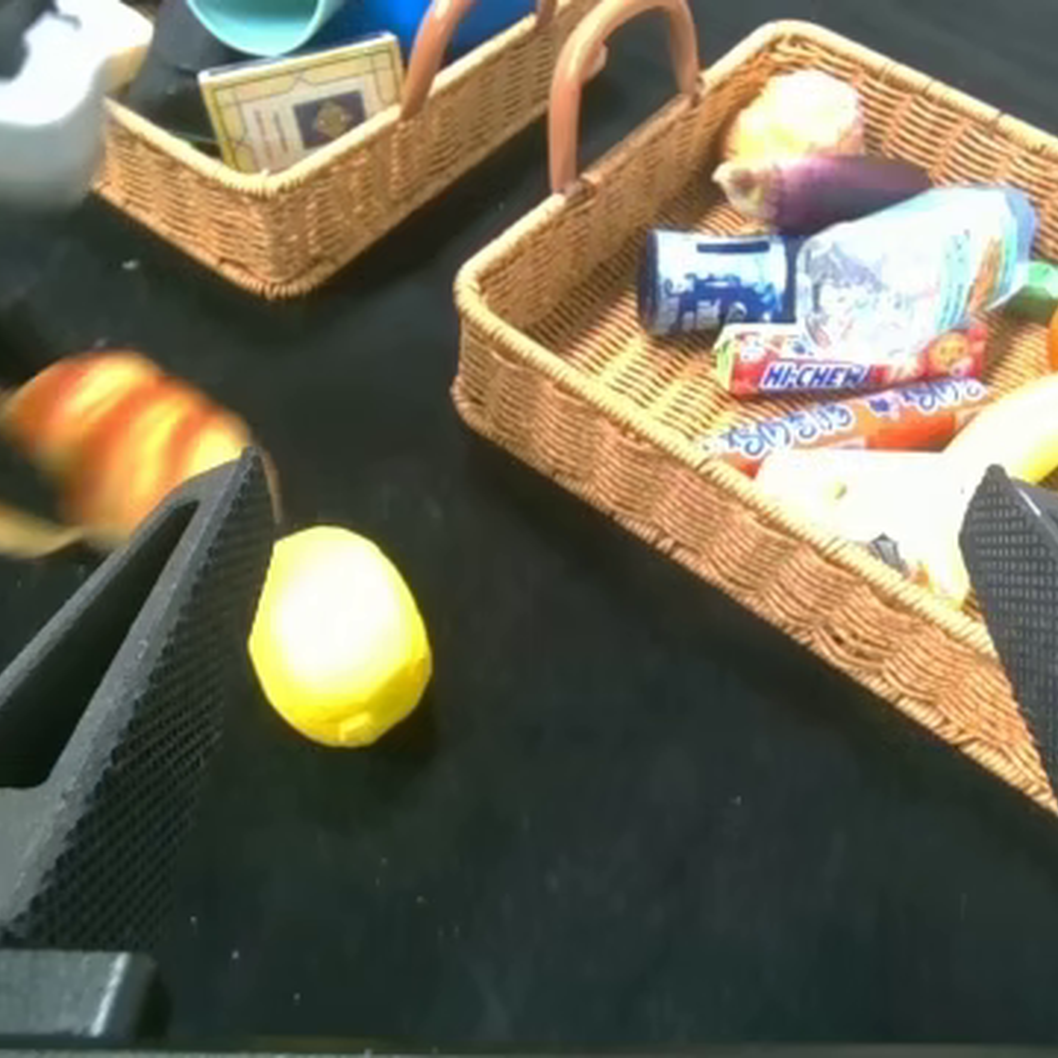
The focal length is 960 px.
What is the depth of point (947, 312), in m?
0.422
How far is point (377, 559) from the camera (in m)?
0.343
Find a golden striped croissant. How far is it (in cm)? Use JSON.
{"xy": [113, 424], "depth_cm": 29.8}
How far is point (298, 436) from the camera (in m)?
0.429
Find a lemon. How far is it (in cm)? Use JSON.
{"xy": [339, 636], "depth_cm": 32.1}
